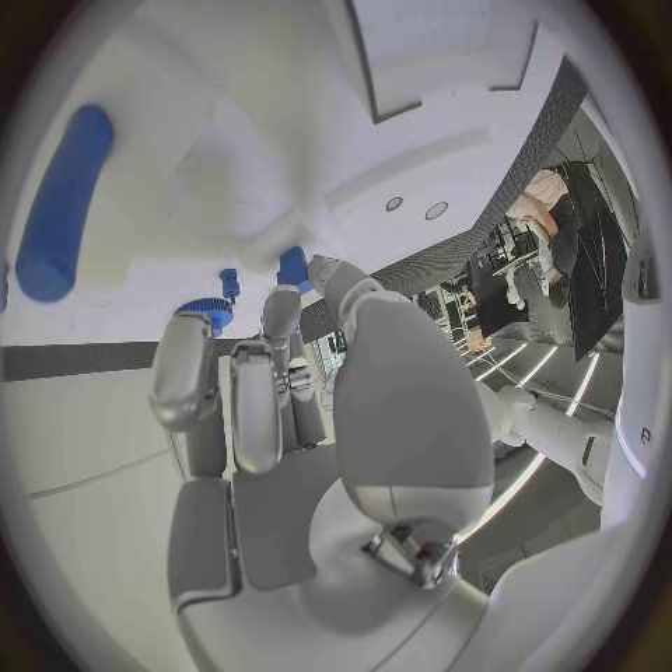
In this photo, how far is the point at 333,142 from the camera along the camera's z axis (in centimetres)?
7.0

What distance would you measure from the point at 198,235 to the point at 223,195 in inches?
1.15

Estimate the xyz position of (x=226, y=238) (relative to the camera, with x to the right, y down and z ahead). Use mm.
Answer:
(-65, -49, 102)

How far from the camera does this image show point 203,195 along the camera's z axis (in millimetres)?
68

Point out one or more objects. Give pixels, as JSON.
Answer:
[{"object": "blue cylinder", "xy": [63, 203]}]

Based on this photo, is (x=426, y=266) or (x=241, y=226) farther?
(x=426, y=266)

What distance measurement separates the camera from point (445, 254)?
0.291 meters

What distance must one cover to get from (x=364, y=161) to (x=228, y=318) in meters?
0.169

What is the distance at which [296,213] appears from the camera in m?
0.106

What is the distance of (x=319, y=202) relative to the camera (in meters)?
0.104

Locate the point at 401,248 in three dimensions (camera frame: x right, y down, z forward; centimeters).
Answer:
(7.8, -7.7, 18.9)

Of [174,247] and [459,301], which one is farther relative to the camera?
[459,301]

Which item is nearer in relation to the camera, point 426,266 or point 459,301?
point 426,266

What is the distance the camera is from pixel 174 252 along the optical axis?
0.088 m

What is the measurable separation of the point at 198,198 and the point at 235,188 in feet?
0.063

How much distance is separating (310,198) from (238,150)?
0.049 meters

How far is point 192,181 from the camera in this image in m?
0.059

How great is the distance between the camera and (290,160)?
73mm
